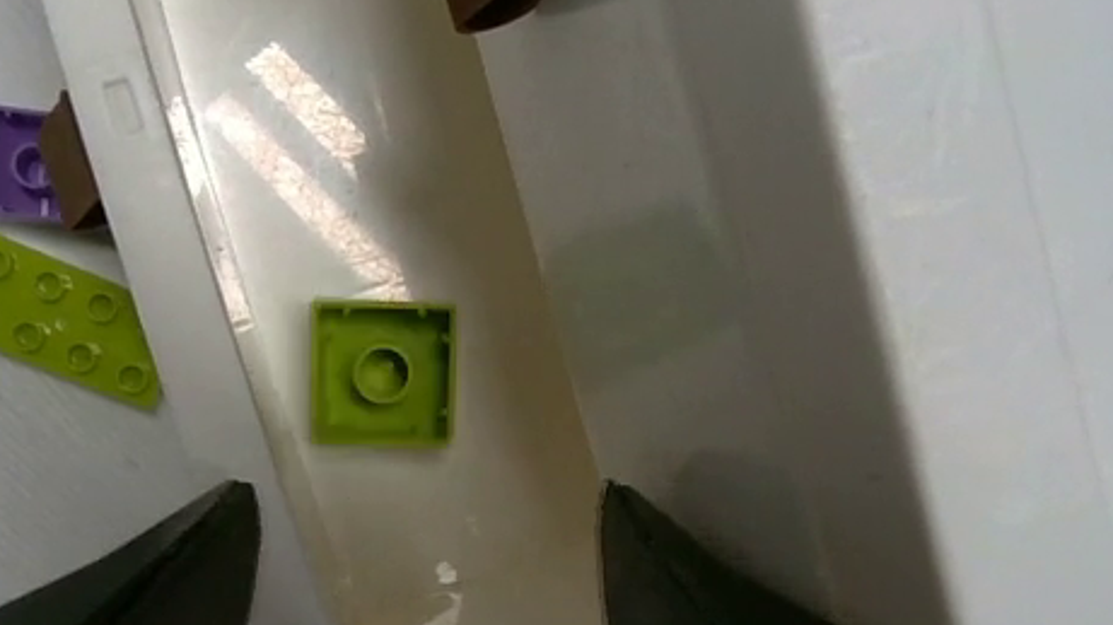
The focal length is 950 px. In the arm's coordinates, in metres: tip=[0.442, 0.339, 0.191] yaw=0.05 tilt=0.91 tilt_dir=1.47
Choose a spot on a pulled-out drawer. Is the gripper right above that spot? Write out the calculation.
Pulled-out drawer: pixel (298, 97)
Going straight down, the gripper lands at: (382, 472)
Offset right in the image ≈ -0.021 m
Offset up in the image ≈ 0.088 m
Image right, in the arm's axes = (cos(yaw), sin(yaw)) = (cos(0.05), sin(0.05)) = (0.999, 0.050)
Image up, in the arm's axes = (-sin(yaw), cos(yaw)) = (-0.050, 0.999)
Move = offset right × image right + offset up × image up = -0.021 × (0.999, 0.050) + 0.088 × (-0.050, 0.999) = (-0.025, 0.087) m
Goal = tip + move = (0.442, 0.339) + (-0.025, 0.087) = (0.417, 0.426) m
Distance to move = √((-0.025)² + 0.087²) = 0.091 m
Lined up (within 0.02 m)? 0.091 ≥ 0.02, so no
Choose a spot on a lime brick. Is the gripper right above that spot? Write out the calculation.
Lime brick: pixel (382, 372)
Going straight down, the gripper lands at: (382, 472)
Offset right in the image ≈ -0.001 m
Offset up in the image ≈ 0.023 m
Image right, in the arm's axes = (cos(yaw), sin(yaw)) = (cos(0.05), sin(0.05)) = (0.999, 0.050)
Image up, in the arm's axes = (-sin(yaw), cos(yaw)) = (-0.050, 0.999)
Move = offset right × image right + offset up × image up = -0.001 × (0.999, 0.050) + 0.023 × (-0.050, 0.999) = (-0.002, 0.023) m
Goal = tip + move = (0.442, 0.339) + (-0.002, 0.023) = (0.440, 0.362) m
Distance to move = √((-0.002)² + 0.023²) = 0.023 m
Lined up (within 0.02 m)? 0.023 ≥ 0.02, so no
